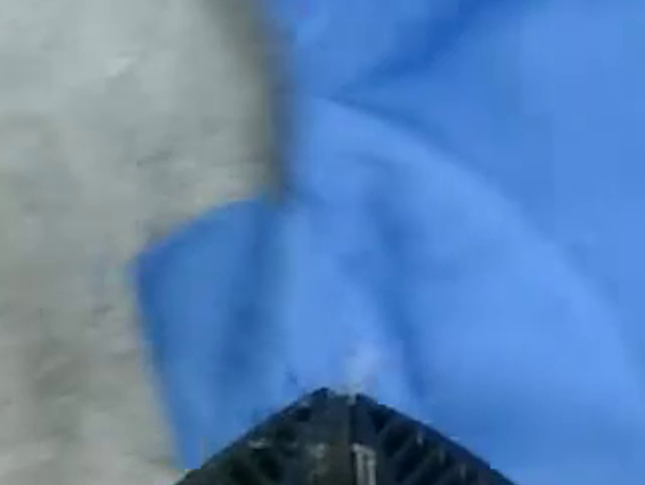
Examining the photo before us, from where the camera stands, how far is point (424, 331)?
14.1 centimetres

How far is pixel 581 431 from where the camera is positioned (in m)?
0.145

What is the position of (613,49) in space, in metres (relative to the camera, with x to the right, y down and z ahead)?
(0.041, -0.027, 0.128)

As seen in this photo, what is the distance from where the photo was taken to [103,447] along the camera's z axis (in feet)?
0.530

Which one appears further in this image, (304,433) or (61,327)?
(61,327)

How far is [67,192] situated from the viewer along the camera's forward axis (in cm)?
14.1

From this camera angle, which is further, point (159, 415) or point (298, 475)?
point (159, 415)

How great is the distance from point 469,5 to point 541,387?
0.060 m

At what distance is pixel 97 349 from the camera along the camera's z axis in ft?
0.500

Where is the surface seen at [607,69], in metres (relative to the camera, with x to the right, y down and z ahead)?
(0.041, -0.025, 0.129)

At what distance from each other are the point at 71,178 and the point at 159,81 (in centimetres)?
2.0

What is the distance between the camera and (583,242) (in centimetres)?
13.7

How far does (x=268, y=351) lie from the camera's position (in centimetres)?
14.2

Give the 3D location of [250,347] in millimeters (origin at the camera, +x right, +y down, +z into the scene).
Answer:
(-11, 16, 143)

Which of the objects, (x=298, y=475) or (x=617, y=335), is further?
(x=617, y=335)

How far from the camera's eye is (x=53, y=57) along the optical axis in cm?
13.2

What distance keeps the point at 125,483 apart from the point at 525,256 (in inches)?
3.23

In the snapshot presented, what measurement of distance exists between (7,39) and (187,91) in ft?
0.081

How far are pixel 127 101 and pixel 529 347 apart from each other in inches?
2.77

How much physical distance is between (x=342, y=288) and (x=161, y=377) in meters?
0.034

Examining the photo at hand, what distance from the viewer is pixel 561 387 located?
0.467ft
